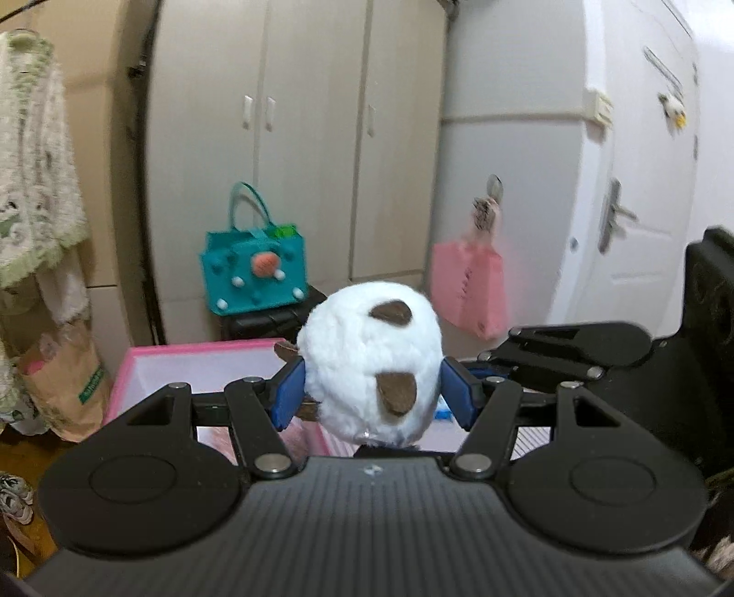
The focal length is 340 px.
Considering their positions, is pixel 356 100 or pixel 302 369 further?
pixel 356 100

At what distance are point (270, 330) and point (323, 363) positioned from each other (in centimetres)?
87.0

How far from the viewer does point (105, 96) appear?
0.730m

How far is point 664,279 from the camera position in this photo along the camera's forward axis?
3.593 ft

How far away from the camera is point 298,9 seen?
32.73 inches

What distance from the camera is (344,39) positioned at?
940mm

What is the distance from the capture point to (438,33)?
106.8 centimetres

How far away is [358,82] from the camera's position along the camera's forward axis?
103.0cm

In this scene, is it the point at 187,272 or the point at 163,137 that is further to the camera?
the point at 187,272

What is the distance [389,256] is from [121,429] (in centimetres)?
131.0

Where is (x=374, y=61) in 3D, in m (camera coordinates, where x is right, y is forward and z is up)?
(0.014, 1.020, 0.780)

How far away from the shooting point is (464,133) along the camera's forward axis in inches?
45.90

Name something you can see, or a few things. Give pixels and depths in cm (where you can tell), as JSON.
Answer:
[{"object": "pink bag", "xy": [473, 290], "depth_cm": 108.0}, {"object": "pink box", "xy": [202, 363], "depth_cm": 37.5}, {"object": "white door", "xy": [642, 207], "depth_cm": 87.6}, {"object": "paper bag", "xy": [64, 377]}, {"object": "round white plush toy", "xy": [367, 358], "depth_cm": 13.6}, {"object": "teal handbag", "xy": [255, 271], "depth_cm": 89.0}]

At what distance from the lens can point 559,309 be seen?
0.884 meters

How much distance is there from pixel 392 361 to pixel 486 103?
3.846 ft

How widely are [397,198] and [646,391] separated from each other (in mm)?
1217

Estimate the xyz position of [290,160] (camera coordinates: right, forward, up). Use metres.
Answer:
(-0.256, 1.032, 0.396)

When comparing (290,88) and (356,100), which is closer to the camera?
(290,88)
